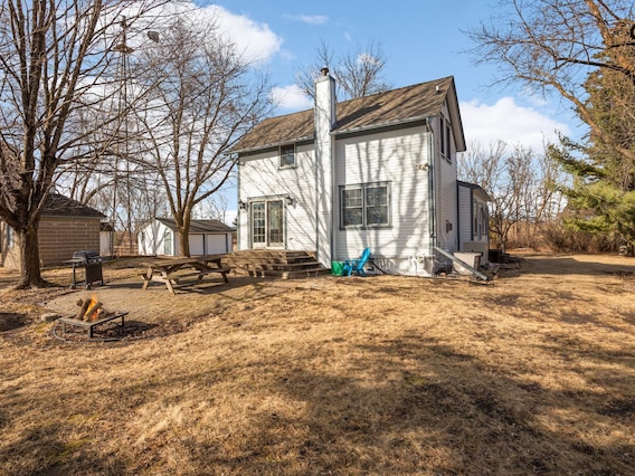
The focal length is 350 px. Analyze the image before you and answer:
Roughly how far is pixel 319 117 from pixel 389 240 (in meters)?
5.78

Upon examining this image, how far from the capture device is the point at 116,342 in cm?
629

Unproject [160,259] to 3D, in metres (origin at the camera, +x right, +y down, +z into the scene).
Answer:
(-9.87, 1.37, 22.02)

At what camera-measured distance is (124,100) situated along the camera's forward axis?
9476mm

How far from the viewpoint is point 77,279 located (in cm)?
1262

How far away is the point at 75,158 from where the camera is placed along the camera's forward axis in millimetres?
9987

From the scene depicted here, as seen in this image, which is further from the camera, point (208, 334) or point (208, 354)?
point (208, 334)

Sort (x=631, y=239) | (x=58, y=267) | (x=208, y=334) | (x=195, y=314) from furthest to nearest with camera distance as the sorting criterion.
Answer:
(x=58, y=267) > (x=631, y=239) > (x=195, y=314) > (x=208, y=334)

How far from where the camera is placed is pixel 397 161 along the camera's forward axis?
12891mm

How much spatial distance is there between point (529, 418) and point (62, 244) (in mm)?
23162

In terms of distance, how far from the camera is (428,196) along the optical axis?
39.8 ft

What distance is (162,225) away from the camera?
35.6m

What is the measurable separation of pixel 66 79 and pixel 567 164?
24.0 metres

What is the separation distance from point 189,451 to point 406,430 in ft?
6.23

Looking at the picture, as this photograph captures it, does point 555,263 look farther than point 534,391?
Yes

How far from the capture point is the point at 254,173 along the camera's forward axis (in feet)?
52.7

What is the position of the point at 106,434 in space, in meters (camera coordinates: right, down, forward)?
(-1.98, 1.85, 3.30)

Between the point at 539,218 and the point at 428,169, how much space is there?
2582 centimetres

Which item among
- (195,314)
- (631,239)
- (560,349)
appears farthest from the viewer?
(631,239)

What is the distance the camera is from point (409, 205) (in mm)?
12603

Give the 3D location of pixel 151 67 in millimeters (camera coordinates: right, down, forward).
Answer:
(-4339, -4460, 9158)

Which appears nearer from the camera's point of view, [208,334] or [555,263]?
[208,334]

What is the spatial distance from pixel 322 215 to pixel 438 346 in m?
9.21
